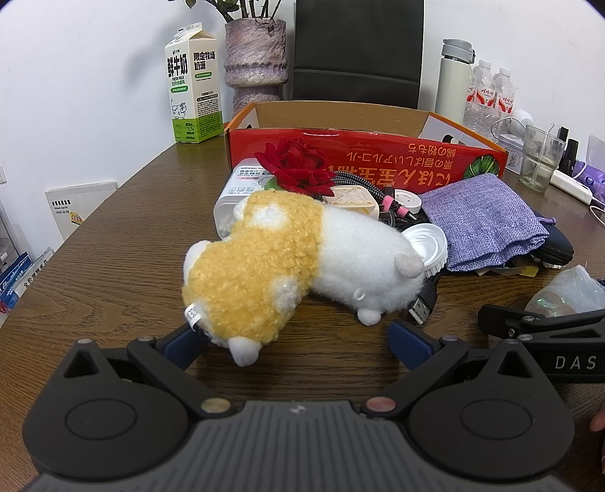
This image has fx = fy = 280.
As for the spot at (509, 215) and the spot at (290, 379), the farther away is the spot at (509, 215).
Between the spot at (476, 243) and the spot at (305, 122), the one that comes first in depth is the spot at (476, 243).
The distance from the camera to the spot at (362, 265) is 142 millimetres.
